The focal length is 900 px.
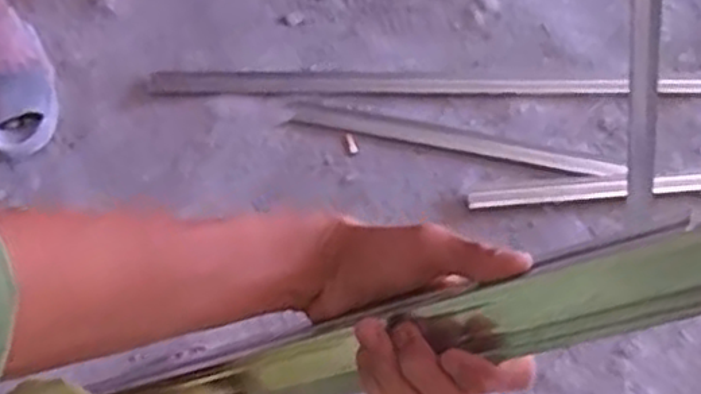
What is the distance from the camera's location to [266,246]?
46.8 cm

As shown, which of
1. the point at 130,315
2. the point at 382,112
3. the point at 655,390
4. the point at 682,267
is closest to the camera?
the point at 682,267

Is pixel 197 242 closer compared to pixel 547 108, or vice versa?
pixel 197 242

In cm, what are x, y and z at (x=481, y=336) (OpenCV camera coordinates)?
(6.6, 7.0, 44.5)

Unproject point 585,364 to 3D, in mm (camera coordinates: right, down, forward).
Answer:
(373, 266, 1405)

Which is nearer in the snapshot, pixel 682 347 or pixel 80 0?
pixel 682 347

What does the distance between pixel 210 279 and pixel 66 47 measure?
4.089 feet

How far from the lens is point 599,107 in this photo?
1.521 metres

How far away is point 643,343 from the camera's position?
1.405 meters

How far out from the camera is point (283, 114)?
1547mm

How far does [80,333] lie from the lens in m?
0.428

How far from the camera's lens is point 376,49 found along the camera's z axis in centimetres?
155.9

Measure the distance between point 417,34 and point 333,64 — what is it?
6.14 inches

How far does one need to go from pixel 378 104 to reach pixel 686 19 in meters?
0.587

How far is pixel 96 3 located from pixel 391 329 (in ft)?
4.314

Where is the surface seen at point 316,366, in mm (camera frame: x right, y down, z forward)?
(-19, 97, 515)

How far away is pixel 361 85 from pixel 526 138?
295 millimetres

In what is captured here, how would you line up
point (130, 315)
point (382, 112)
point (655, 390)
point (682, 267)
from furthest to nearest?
1. point (382, 112)
2. point (655, 390)
3. point (130, 315)
4. point (682, 267)

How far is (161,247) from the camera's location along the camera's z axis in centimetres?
44.9

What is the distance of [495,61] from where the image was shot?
155.5cm

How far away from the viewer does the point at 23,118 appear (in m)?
1.522

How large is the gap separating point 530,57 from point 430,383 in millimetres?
1194
